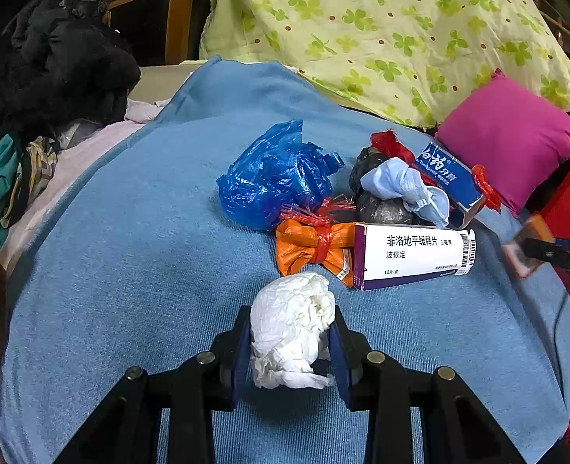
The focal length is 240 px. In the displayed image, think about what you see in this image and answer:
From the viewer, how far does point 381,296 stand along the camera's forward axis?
0.162m

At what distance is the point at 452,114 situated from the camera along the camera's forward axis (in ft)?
1.663

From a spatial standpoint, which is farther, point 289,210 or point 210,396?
point 289,210

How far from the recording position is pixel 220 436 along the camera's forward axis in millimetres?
87

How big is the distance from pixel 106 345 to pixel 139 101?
54.9 centimetres

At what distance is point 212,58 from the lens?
18.33 inches

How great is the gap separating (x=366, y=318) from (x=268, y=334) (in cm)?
8.4

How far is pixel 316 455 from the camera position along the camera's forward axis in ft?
0.275

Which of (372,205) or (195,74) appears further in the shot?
(195,74)

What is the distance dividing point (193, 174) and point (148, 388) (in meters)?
0.220

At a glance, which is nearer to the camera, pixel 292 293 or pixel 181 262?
pixel 292 293

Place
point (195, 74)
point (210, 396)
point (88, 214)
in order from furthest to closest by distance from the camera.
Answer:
1. point (195, 74)
2. point (88, 214)
3. point (210, 396)

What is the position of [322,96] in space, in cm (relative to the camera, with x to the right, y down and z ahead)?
(9.2, -33.7, 52.8)

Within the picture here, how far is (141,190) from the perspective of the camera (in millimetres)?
212

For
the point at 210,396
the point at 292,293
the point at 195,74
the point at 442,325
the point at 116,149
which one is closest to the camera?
the point at 210,396

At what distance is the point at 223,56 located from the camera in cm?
71.7

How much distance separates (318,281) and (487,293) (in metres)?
0.197

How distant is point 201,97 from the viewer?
411 mm

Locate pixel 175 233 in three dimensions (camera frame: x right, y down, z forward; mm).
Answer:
(-87, 0, 178)

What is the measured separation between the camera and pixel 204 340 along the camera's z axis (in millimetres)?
124

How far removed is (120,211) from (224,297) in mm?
138

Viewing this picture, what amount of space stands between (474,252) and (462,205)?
5.3 cm

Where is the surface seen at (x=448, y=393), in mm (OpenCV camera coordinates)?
(50, 47, 48)
